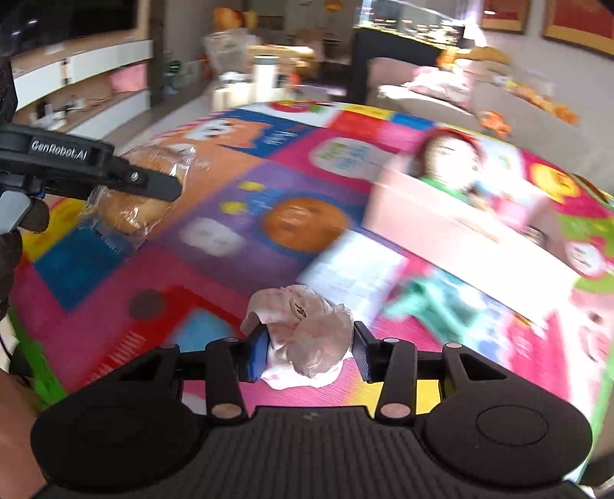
- sensor-to-surface at (231, 136) distance: 40 cm
- 3D distance between the surface at (458, 187) and the surface at (168, 63): 330 cm
- the surface at (449, 446) depth: 4 cm
- farther from viewpoint the surface at (345, 45) vs the surface at (458, 187): the surface at (345, 45)
- the surface at (307, 405) camera range: 15 cm
